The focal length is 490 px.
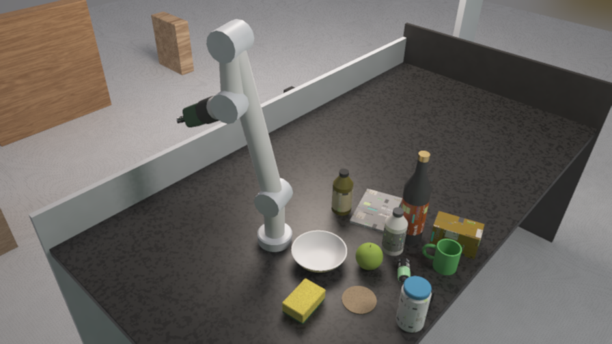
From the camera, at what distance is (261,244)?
1433mm

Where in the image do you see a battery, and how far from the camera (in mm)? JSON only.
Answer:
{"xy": [403, 269], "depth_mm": 1342}

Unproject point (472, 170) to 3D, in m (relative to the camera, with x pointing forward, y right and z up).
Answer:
(1.775, 0.597, 0.006)

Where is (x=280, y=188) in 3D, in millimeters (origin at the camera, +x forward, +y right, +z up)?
(1344, -70, -44)

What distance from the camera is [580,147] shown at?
1910mm

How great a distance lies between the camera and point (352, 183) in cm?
152.0

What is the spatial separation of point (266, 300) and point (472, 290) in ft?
3.94

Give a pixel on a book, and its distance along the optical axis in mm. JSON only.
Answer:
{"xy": [374, 209], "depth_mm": 1577}

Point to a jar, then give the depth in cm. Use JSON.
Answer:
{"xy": [413, 304], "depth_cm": 115.3}

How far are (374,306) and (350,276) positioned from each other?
0.12 m

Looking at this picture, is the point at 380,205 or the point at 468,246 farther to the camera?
the point at 380,205

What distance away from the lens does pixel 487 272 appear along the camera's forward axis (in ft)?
7.32

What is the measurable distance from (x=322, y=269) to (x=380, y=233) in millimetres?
239

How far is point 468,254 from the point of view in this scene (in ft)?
4.66

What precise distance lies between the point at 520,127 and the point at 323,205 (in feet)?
3.15

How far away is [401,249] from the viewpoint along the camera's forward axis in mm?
1429

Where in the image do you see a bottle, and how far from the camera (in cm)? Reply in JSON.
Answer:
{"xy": [416, 200], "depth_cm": 136.5}

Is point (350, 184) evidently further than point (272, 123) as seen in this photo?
No

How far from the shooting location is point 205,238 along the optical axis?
1474 mm

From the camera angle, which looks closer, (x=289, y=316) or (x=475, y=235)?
(x=289, y=316)

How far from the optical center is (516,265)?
226.7cm
